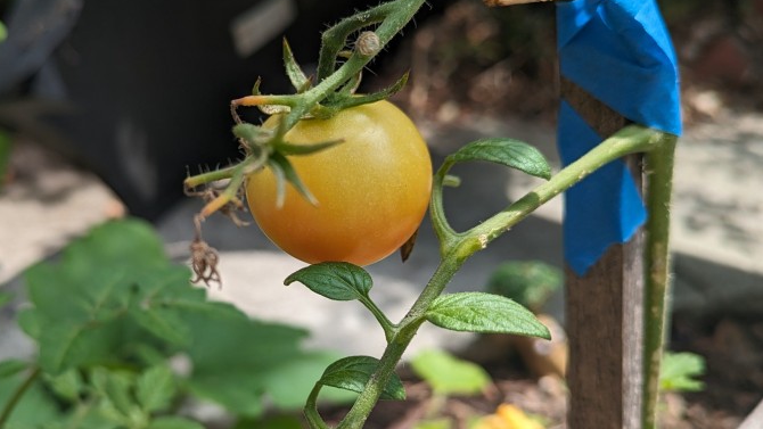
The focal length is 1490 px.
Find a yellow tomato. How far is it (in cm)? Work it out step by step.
Location: (349, 188)
Endpoints: (271, 238), (421, 140)
Size in pixels = √((421 - 271)² + (238 - 140)²) = 179 px
Physical size ≈ 3.8 cm
Distance from the camera = focal length · physical size / size in pixels = 1490 · 3.8 / 179 = 31.6 cm
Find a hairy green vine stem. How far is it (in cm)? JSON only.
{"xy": [401, 344], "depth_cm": 31.9}
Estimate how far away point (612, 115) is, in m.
0.40
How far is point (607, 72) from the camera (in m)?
0.39
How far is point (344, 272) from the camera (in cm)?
32.8
